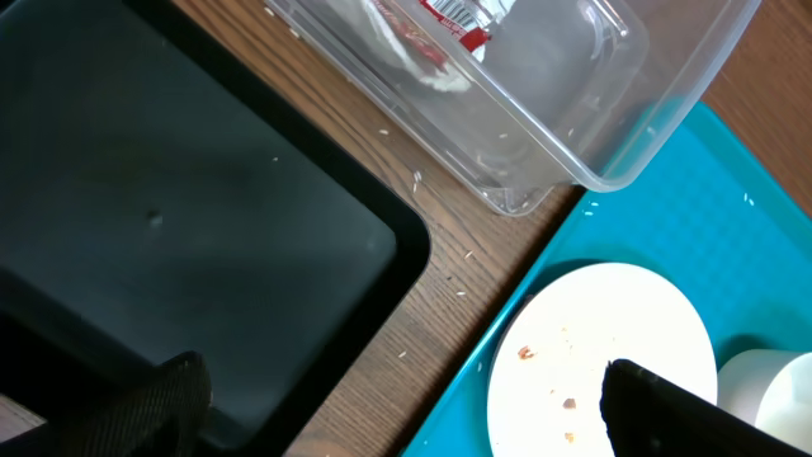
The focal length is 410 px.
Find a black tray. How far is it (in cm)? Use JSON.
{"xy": [207, 236], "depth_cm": 24.0}
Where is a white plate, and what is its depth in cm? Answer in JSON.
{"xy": [610, 315], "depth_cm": 30.0}
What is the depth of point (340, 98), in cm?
26.2
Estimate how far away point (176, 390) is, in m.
0.082
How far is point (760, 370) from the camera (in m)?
0.300
